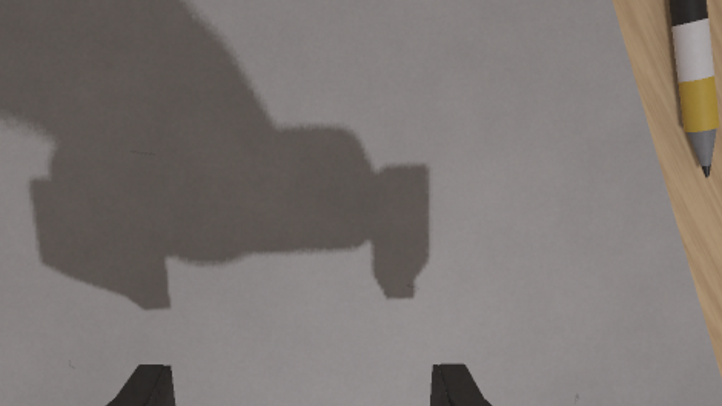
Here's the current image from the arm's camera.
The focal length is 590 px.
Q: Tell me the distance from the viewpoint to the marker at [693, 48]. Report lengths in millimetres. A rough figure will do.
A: Roughly 227 millimeters from the viewpoint.
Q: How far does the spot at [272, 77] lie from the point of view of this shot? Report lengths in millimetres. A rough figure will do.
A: That's 224 millimeters.
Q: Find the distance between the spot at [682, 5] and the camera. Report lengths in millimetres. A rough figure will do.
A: It's 225 millimeters away.
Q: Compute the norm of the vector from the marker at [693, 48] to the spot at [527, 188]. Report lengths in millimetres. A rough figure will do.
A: Just about 77 millimeters.
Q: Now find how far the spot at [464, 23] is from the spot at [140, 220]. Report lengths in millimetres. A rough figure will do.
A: I'd say 145 millimeters.
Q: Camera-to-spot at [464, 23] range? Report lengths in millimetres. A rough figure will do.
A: 227 millimeters.
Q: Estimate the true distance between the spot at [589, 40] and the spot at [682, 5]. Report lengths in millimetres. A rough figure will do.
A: Somewhere around 33 millimeters.
